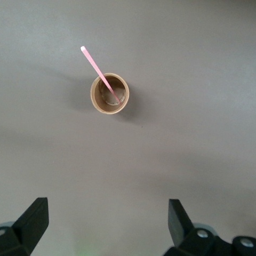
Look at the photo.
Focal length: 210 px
Where does the chopstick @ x=97, y=68 sit relative to the end effector, in its frame, along all three axes? Round it. Answer: Left: 1 in, up: 6 in, forward: 9 in
